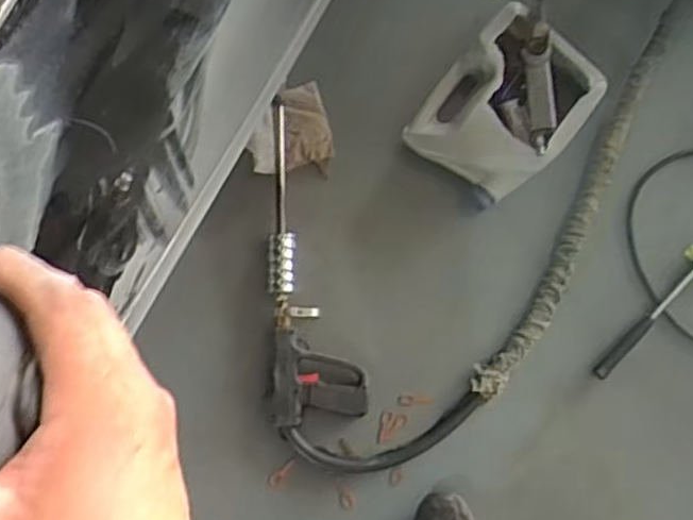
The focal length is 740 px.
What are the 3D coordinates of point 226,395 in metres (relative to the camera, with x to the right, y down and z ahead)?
(-0.205, 0.231, 1.255)

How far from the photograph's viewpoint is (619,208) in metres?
1.393

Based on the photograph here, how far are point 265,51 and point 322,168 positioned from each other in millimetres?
638

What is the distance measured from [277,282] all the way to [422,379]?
12.13 inches

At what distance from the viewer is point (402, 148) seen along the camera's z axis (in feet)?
4.363

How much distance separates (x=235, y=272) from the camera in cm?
127.1

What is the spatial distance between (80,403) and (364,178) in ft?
3.664

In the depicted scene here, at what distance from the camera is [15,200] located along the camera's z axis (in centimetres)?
38.3

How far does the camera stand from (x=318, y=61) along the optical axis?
4.401ft

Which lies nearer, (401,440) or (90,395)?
(90,395)

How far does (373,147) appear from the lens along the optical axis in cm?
133.6

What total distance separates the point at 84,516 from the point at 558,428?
1204 millimetres

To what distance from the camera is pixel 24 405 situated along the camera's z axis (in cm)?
24.5

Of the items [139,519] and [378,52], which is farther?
[378,52]

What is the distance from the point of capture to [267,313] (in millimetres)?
1286

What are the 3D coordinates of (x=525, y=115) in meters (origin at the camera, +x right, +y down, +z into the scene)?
(0.319, -0.259, 1.333)

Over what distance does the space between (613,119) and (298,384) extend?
2.486 feet

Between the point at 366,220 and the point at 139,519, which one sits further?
the point at 366,220

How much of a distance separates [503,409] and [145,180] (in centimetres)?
94.8

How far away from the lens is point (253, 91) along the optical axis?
74.0 centimetres

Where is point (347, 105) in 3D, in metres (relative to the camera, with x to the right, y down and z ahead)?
(0.001, -0.280, 1.338)
